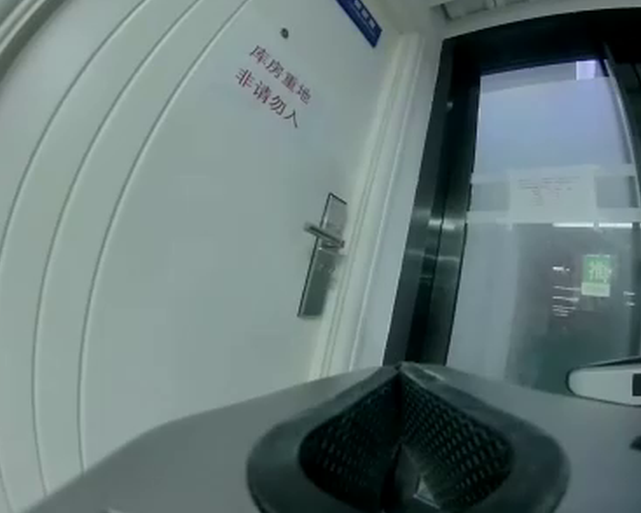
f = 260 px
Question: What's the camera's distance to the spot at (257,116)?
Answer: Approximately 21.9 in.

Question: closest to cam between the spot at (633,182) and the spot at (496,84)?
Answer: The spot at (633,182) is in front.

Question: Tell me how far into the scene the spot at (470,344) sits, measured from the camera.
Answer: Approximately 32.2 in.

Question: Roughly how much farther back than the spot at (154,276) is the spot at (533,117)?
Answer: The gap is 13.5 in.

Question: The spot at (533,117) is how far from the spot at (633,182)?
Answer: Best guess: 20.1 in.

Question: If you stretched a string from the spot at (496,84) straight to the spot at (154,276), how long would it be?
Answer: Roughly 61.2 in in a straight line.

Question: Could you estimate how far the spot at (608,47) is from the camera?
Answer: About 19.5 in from the camera.

